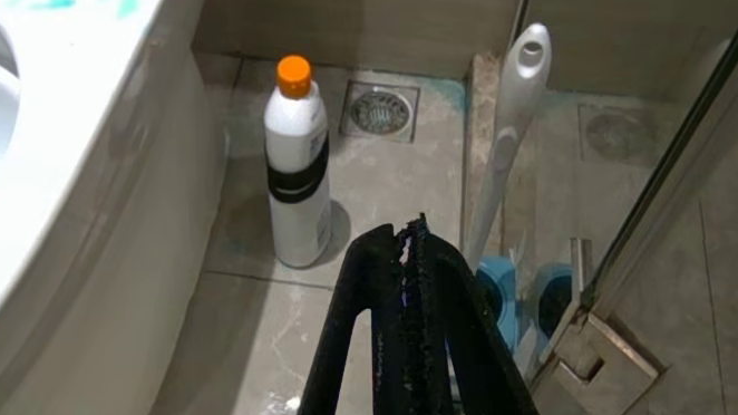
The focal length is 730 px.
If someone said the slim white bottle located at x=295, y=115 is farther from the camera than the square floor drain, would they be wrong or right? wrong
In a depth visualization where nearer surfaces are drawn brighter, which would appear darker, the orange cap located at x=295, y=70 or the square floor drain? the square floor drain
